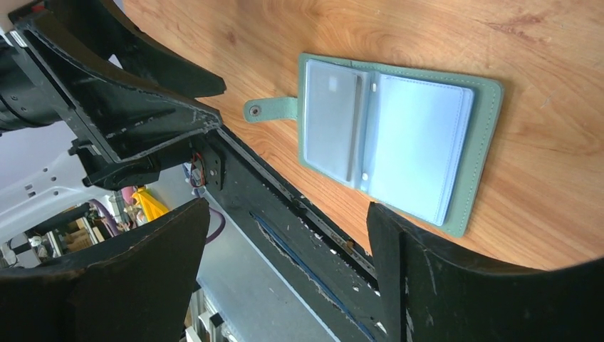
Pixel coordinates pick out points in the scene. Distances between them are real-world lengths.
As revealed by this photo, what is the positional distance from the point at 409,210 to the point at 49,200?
0.42 meters

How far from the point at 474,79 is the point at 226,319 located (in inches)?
28.36

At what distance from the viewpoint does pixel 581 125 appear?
142mm

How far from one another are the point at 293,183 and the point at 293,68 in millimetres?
121

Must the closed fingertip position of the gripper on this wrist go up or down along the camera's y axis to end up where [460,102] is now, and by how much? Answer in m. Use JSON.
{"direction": "up", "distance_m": 0.055}

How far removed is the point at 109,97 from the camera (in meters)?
0.20

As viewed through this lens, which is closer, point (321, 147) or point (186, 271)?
point (186, 271)

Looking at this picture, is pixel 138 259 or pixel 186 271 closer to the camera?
pixel 138 259

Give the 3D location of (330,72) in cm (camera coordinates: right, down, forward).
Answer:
(2.4, -7.4, 23.2)

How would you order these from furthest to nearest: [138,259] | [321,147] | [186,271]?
[321,147] > [186,271] > [138,259]

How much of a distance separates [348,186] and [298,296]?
0.22m

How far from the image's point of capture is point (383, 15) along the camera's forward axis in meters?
0.20

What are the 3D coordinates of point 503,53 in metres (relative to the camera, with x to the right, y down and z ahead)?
(0.105, -0.060, 0.155)

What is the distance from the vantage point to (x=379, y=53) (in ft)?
0.68

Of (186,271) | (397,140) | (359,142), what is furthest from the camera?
(359,142)

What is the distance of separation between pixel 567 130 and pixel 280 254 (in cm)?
32.1

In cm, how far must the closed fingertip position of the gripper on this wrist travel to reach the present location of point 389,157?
10.3

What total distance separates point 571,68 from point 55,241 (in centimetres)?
510.6

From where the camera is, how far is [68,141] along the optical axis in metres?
0.66

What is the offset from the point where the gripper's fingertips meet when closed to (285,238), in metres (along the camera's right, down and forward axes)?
(-0.010, 0.069, 0.235)

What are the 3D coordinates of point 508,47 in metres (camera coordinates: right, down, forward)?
(0.106, -0.062, 0.153)

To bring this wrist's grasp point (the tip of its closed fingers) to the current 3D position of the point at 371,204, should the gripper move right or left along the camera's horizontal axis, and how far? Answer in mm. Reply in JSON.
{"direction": "right", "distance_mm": 40}

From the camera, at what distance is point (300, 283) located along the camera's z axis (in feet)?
1.27

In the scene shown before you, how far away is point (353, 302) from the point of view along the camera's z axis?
1.066ft

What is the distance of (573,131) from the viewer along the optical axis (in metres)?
0.14

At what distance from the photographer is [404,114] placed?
19.9cm

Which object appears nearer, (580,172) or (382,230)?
(382,230)
